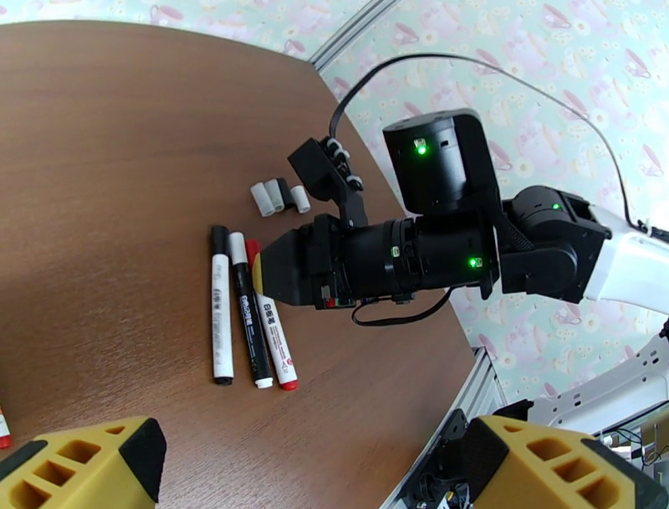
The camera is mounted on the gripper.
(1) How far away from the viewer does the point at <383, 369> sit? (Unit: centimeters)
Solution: Somewhere near 40.6 cm.
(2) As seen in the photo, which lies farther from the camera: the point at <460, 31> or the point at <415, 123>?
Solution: Looks like the point at <460, 31>.
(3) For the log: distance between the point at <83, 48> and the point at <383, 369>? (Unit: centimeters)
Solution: I'd say 55.1 cm.
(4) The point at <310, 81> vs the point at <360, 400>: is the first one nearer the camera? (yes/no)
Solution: No.
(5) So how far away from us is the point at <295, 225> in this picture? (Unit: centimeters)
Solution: Depth: 41.1 cm.
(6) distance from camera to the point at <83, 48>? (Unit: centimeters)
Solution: It's about 28.6 cm away.
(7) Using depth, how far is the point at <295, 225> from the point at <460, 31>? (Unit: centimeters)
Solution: Around 54.5 cm.
